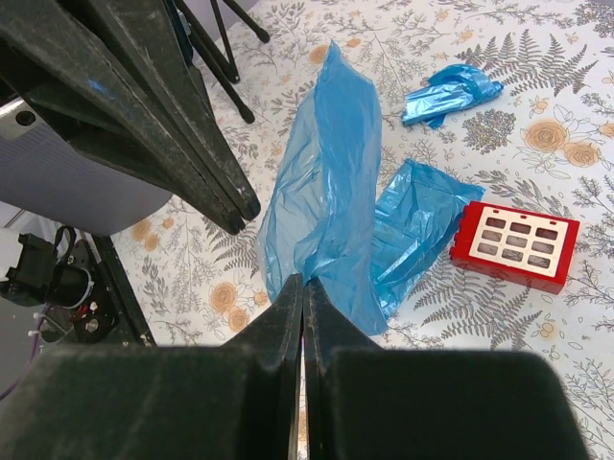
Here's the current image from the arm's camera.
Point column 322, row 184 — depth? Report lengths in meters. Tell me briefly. The estimated depth of point column 322, row 184 from the camera is 0.130 meters.
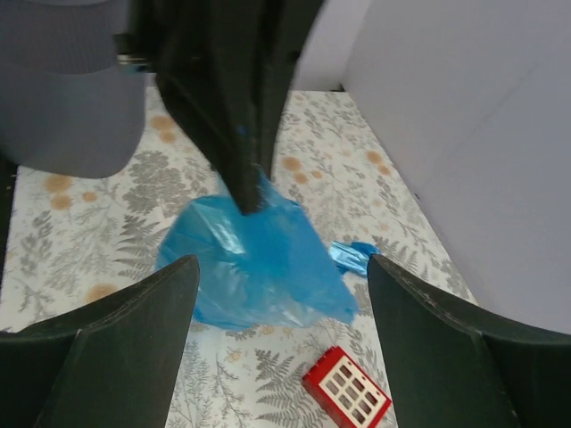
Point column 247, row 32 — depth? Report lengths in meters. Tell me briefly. The estimated depth of point column 247, row 32 from the camera is 0.134 meters.
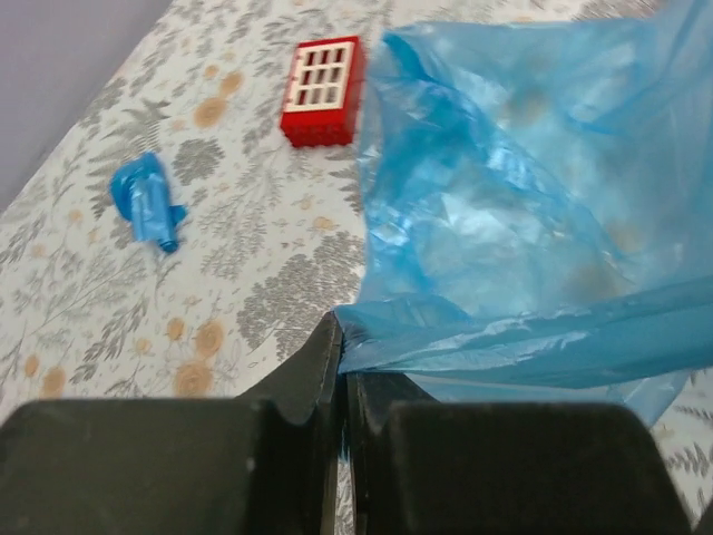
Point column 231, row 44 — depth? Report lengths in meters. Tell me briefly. The estimated depth of point column 231, row 44 from the camera is 0.502 meters.
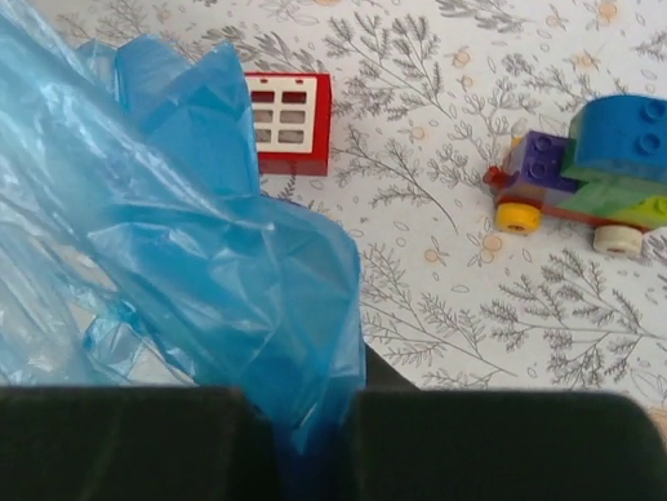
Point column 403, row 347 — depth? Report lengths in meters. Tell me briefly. The estimated depth of point column 403, row 347 from the camera is 0.340 meters.
